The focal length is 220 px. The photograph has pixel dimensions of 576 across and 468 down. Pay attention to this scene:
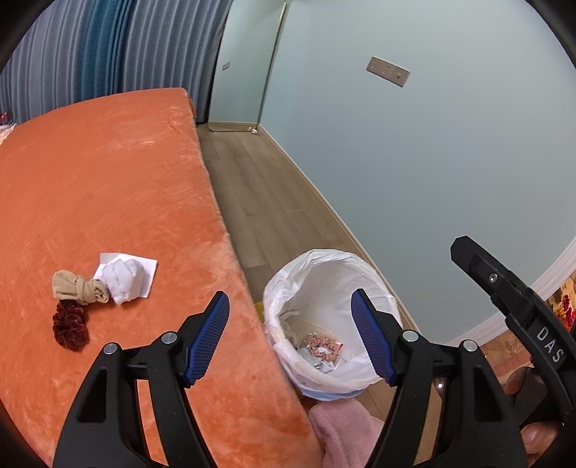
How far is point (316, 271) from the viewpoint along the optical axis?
1.383 feet

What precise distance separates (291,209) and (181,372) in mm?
1282

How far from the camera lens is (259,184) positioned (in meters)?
1.408

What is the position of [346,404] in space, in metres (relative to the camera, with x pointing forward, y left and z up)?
(0.300, -0.103, -0.304)

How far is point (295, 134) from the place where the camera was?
4.958 feet

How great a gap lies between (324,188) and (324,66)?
820 mm

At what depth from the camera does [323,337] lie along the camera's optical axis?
1.620 ft

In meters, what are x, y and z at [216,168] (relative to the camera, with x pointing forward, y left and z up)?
(1.388, 0.487, 0.439)

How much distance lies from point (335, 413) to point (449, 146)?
938mm

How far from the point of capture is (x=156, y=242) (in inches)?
13.91

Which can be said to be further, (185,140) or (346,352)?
(185,140)

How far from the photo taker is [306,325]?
510 millimetres

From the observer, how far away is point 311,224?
4.206ft

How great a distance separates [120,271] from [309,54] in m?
1.667

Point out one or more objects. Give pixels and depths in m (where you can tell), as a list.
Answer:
- flat white paper sheet (148, 270): 0.309 m
- fuzzy pink cloth (342, 425)
- pale wood-plank floor (252, 187): 1.359 m
- pink patterned scrunchie (326, 348): 0.472 m
- thin white plastic bag (324, 274): 0.442 m
- rolled beige stocking (77, 288)

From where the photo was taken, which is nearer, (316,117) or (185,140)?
(185,140)

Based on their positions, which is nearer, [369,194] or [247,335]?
[247,335]

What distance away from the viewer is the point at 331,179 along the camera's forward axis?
129.2 centimetres
